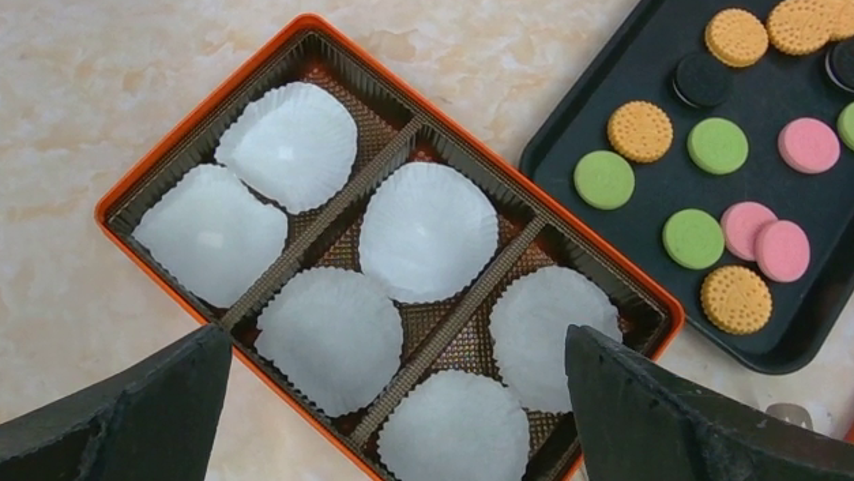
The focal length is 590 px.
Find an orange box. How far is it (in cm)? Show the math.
Location: (407, 132)
Edge pixels: (287, 401), (499, 157)
Apparent span = sqrt((499 - 287)^2 + (401 - 157)^2) = 323 px
True span ≈ 20.1 cm
Distance from the camera = focal length * true span / apparent span = 590 * 20.1 / 323 = 36.7 cm
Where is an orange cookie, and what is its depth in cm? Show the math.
Location: (639, 130)
Edge pixels: (618, 109), (663, 154)
Apparent span = sqrt((663 - 618)^2 + (154 - 109)^2) = 64 px
True span ≈ 4.8 cm
Distance from the camera = focal length * true span / apparent span = 590 * 4.8 / 64 = 44.2 cm
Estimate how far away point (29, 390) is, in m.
0.38
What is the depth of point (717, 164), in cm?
44.1
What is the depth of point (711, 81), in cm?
45.6
